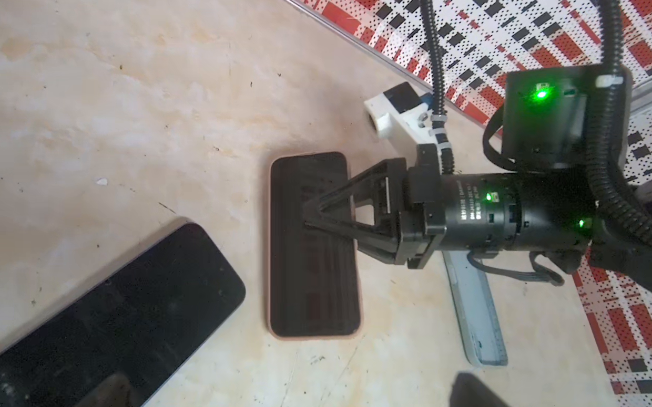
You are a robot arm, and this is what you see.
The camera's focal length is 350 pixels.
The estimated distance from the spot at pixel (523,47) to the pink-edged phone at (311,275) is 0.59 meters.
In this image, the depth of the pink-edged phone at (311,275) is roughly 0.30 meters.
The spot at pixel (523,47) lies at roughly 0.65 meters from the camera.
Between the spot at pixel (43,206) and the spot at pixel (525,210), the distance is 0.32 meters.
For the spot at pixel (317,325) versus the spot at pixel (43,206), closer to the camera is the spot at pixel (43,206).
